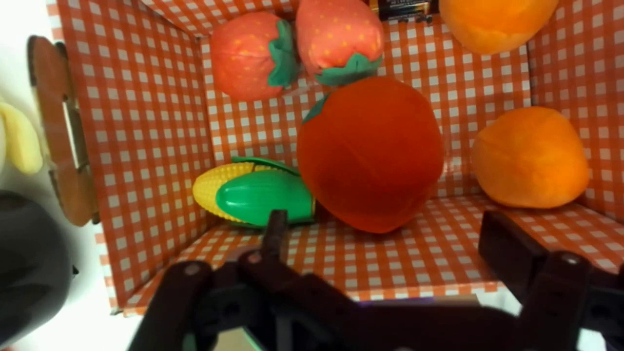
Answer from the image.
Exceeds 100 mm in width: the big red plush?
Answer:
Nope
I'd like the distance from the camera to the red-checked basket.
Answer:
195 mm
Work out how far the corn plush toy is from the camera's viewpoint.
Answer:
209 mm
